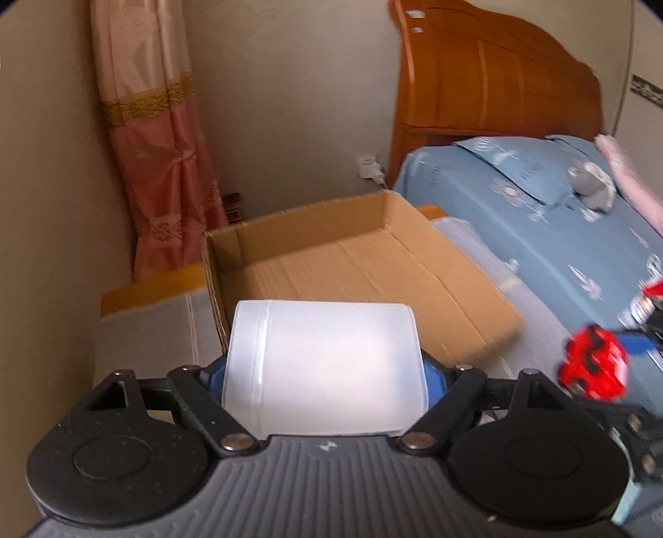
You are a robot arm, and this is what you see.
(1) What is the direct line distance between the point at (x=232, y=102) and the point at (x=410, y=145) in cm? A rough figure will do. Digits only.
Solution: 63
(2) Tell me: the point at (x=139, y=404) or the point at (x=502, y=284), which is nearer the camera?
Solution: point at (x=139, y=404)
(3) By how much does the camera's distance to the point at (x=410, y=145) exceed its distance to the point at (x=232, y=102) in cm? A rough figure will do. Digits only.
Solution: 15
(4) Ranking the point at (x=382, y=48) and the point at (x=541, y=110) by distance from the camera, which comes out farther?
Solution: point at (x=541, y=110)
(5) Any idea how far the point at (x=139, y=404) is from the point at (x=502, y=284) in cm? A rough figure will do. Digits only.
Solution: 43
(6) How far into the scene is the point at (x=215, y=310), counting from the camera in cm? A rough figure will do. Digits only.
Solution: 25
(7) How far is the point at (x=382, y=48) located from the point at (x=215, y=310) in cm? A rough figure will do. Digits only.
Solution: 109
